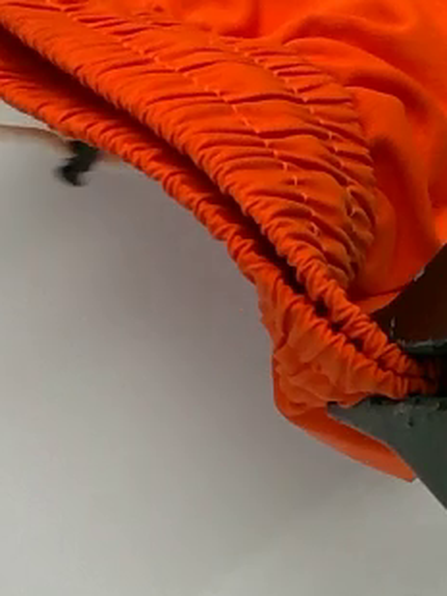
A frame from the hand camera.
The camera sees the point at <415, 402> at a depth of 10cm.
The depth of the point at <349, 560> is 46cm.
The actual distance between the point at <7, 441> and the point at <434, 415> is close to 55cm.
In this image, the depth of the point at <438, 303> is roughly 9cm.
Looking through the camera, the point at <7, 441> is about 59cm away.
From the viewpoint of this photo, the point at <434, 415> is 9cm away.
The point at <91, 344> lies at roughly 58cm from the camera.
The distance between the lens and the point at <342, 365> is 11cm.
